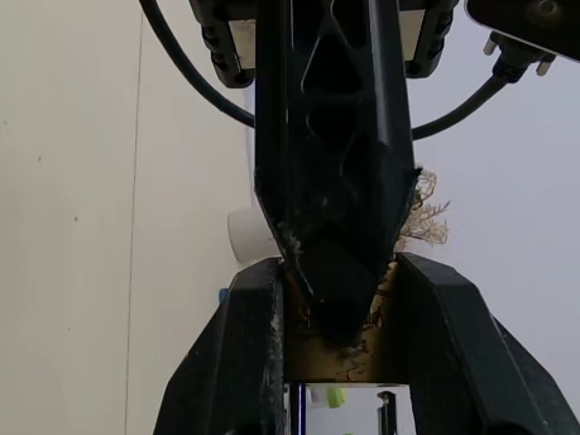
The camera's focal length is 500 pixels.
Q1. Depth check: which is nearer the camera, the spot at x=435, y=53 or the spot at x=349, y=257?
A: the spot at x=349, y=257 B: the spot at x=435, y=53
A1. A: the spot at x=349, y=257

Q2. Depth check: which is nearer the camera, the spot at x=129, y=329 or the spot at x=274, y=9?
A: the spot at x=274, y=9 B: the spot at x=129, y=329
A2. A: the spot at x=274, y=9

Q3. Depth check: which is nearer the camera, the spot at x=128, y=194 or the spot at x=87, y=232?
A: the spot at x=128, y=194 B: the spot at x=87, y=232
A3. B: the spot at x=87, y=232

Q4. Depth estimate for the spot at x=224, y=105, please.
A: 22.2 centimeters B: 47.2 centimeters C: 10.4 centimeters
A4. A: 22.2 centimeters

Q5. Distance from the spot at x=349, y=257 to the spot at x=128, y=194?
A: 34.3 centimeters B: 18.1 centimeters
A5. A: 34.3 centimeters

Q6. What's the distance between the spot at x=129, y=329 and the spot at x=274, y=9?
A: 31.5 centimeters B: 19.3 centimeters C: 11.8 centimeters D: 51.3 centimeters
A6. A: 31.5 centimeters

